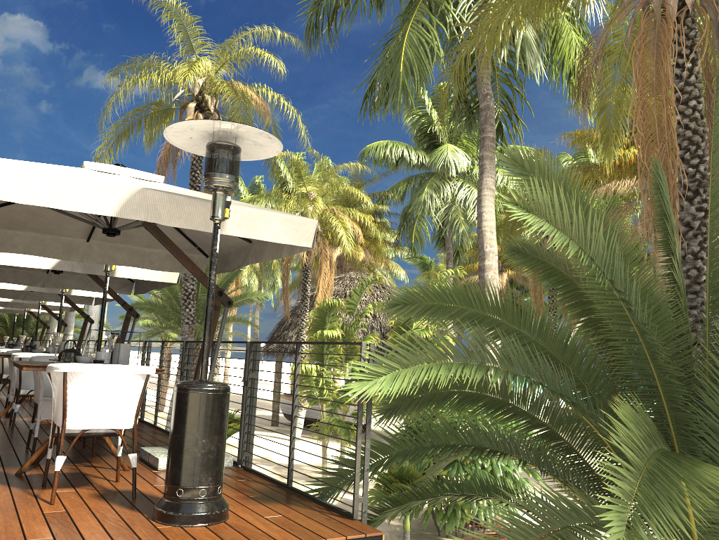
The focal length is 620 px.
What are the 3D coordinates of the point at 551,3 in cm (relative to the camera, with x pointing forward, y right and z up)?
(758, 234, 309)

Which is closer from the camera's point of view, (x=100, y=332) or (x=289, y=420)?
(x=100, y=332)

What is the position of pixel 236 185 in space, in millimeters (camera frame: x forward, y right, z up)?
(3682, -725, 430)

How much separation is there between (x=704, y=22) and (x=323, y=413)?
9.81 m

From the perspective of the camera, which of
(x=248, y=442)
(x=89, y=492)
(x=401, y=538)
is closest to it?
(x=89, y=492)

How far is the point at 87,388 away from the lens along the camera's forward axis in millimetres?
3635

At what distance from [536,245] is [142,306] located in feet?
56.2

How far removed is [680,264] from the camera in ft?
15.8

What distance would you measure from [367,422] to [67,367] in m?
1.77

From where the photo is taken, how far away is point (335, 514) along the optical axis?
142 inches

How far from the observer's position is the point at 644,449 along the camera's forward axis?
2710mm

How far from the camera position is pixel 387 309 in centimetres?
514

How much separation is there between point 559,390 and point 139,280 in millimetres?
6828

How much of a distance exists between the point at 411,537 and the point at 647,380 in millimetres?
6713

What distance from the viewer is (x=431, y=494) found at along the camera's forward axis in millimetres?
4705

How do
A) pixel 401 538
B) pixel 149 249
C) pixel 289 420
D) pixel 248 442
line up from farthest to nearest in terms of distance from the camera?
pixel 289 420 → pixel 401 538 → pixel 149 249 → pixel 248 442

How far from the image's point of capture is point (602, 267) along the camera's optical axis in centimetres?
376

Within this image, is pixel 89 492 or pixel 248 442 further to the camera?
pixel 248 442

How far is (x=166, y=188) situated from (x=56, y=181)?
83 cm

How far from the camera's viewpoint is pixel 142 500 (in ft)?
12.2

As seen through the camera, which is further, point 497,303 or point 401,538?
point 401,538

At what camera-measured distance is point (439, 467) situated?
5.91m

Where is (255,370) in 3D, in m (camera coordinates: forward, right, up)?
(4.92, -0.82, -0.88)
